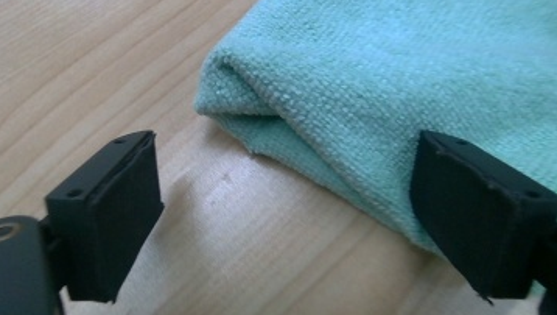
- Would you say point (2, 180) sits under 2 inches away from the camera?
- no
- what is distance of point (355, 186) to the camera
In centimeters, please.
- 9.5 centimeters
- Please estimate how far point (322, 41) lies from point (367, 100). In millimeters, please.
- 25 millimeters
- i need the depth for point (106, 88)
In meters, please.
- 0.124 meters
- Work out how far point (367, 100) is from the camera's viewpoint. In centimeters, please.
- 9.4 centimeters
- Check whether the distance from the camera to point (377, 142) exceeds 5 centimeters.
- yes
